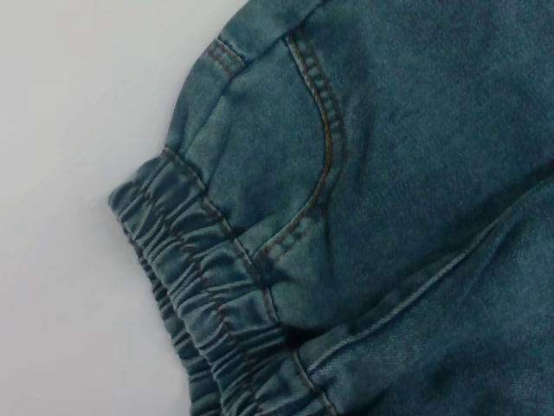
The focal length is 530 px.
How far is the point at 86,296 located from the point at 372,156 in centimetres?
15.9

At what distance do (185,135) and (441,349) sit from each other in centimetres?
15.3

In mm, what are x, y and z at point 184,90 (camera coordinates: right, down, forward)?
(-43, -60, 262)

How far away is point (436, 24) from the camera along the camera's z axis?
0.251 metres

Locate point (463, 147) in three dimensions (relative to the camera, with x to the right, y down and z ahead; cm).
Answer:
(8.8, -2.9, 24.3)

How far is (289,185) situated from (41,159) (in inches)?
5.22

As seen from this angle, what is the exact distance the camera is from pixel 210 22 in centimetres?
27.2

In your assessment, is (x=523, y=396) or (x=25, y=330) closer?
(x=523, y=396)

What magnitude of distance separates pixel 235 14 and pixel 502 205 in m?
0.156

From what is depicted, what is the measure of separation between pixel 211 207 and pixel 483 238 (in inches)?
4.81

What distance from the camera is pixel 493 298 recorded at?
0.218 metres

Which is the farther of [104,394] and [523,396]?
[104,394]

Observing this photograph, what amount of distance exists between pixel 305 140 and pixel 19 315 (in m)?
0.172

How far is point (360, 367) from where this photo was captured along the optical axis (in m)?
0.221

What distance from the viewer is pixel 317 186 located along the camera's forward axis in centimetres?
25.1

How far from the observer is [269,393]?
0.229 m

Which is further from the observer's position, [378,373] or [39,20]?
[39,20]

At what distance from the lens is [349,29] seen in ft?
0.838

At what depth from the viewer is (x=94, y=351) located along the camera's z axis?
26.8cm

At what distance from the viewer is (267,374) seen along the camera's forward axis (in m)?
0.234

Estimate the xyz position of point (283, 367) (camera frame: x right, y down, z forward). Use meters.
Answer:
(0.005, 0.069, 0.232)
